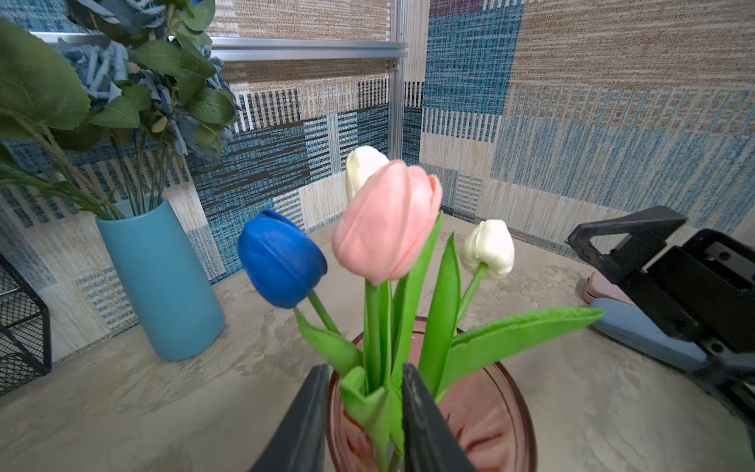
Would the white tulip located at [488, 244] take up more of the picture if it were relocated to the blue tulip located at [284, 262]'s position?
A) no B) yes

B

With a barrier placed midway between the white tulip located at [488, 244] and the cream-white tulip located at [365, 159], which side of it in the image, right or left, would the arm reach to grab the cream-white tulip located at [365, 159]?
A) left B) right

A

If the gripper and the white tulip located at [488, 244] were listed in the camera's left-to-right order, would the white tulip located at [488, 244] come first?
A) yes B) no

B

